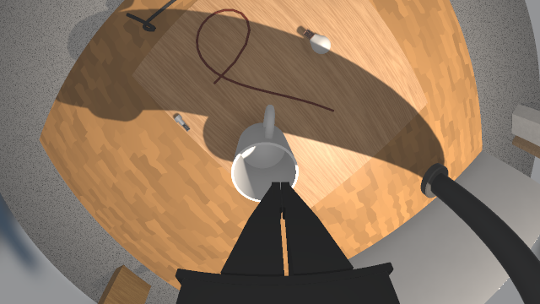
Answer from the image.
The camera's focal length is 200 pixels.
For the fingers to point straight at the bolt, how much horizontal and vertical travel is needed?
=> 0.150 metres left, 0.011 metres up
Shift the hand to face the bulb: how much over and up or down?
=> 0.062 metres right, 0.130 metres up
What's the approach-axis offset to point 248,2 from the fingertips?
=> 0.189 metres
